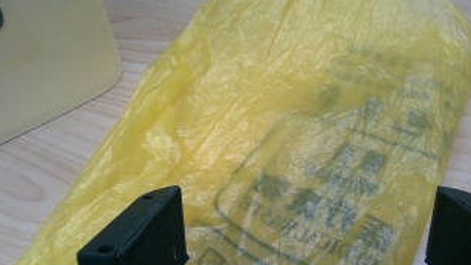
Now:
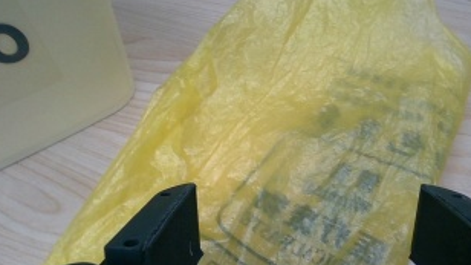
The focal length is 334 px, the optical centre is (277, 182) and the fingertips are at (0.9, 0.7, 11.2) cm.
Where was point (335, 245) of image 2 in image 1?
[341, 229]
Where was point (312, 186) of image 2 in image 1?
[315, 167]
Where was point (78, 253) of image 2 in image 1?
[64, 241]
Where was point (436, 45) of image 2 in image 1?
[441, 20]
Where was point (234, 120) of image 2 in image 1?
[230, 100]
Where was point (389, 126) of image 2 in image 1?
[394, 105]
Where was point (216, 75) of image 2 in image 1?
[209, 53]
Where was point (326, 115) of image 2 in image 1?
[327, 94]
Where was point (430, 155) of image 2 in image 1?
[438, 134]
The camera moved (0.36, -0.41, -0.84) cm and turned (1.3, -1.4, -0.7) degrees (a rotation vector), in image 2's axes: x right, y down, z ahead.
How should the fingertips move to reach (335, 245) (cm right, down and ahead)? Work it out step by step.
In image 1: (341, 229)
Lens distortion: small
Corrected for the turn = (341, 229) rotated by (-1.3, 1.4, 0.7) degrees = (349, 238)
Disparity in x = 349 - 335 = 14 px
Pixels from centre = 349 - 277 = 72 px
Depth = (focal length · move right - pixels from centre · move ahead) / disparity = (334 · 0.36 - 72 · (-0.84)) / 14 = (120.24 - (-60.48)) / 14 = 180.72 / 14 = 12.9 cm
Right of the camera = (x - centre x) · depth / focal length = (335 - 277) · 12.9 / 334 = 2.2 cm
Down from the camera = (y - centre y) · depth / focal length = (245 - 182) · 12.9 / 334 = 2.4 cm
Offset = (right, down, depth) - fingertips = (2.2, 2.4, 12.9) - (0.9, 0.7, 11.2) = (1.3, 1.7, 1.7) cm
Would the fingertips close on that exact spot? no
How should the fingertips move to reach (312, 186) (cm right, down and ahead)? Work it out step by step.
In image 1: (315, 167)
Lens distortion: small
Corrected for the turn = (315, 167) rotated by (-1.3, 1.4, 0.7) degrees = (323, 175)
Disparity in x = 323 - 312 = 11 px
Pixels from centre = 323 - 277 = 46 px
Depth = (focal length · move right - pixels from centre · move ahead) / disparity = (334 · 0.36 - 46 · (-0.84)) / 11 = (120.24 - (-38.64)) / 11 = 158.88 / 11 = 14.4 cm
Right of the camera = (x - centre x) · depth / focal length = (312 - 277) · 14.4 / 334 = 1.5 cm
Down from the camera = (y - centre y) · depth / focal length = (186 - 182) · 14.4 / 334 = 0.2 cm
Offset = (right, down, depth) - fingertips = (1.5, 0.2, 14.4) - (0.9, 0.7, 11.2) = (0.6, -0.5, 3.2) cm
Would the fingertips close on that exact spot? no
